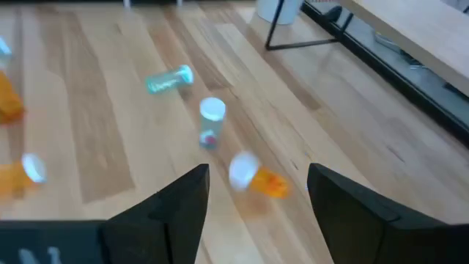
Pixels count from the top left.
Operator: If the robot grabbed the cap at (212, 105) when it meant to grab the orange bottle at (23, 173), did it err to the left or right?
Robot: Right
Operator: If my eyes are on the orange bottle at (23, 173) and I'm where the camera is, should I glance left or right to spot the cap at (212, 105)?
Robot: Right
